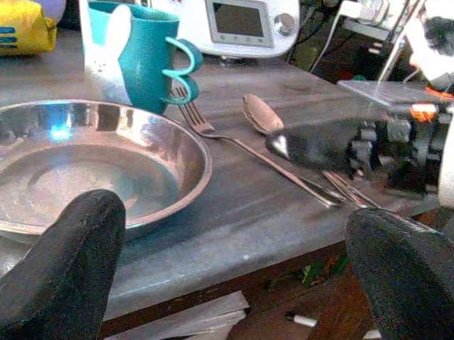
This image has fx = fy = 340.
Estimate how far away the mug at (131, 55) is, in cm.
27.2
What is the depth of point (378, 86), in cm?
64.6
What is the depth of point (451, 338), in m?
0.06
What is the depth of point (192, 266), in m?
0.19
